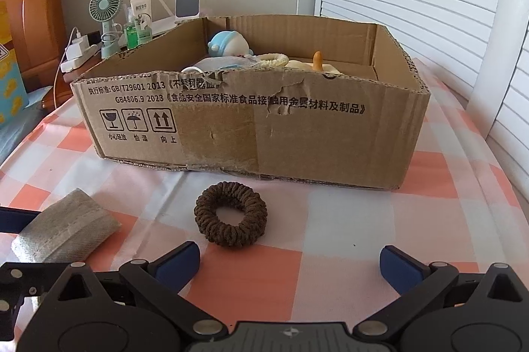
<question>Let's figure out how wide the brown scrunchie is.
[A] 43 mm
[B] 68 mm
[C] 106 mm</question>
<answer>A</answer>
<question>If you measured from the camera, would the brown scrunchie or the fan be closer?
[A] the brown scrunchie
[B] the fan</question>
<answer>A</answer>
